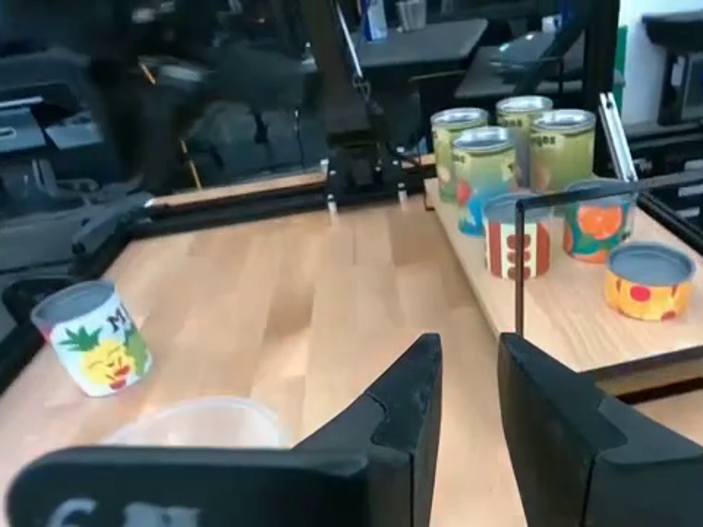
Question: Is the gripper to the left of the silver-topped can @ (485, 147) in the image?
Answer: Yes

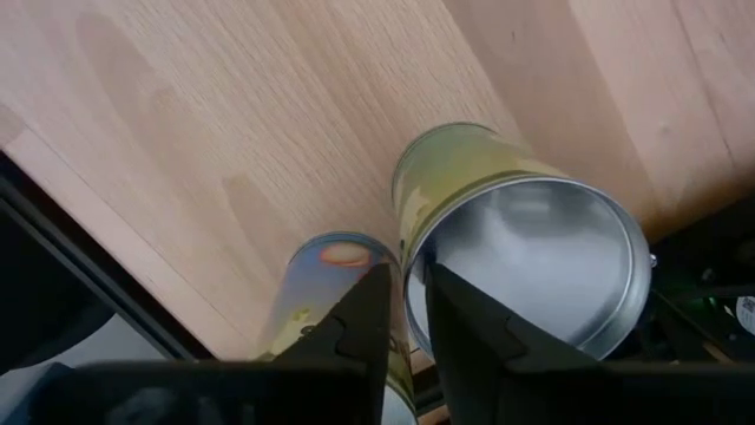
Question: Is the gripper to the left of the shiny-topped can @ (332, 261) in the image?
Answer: No

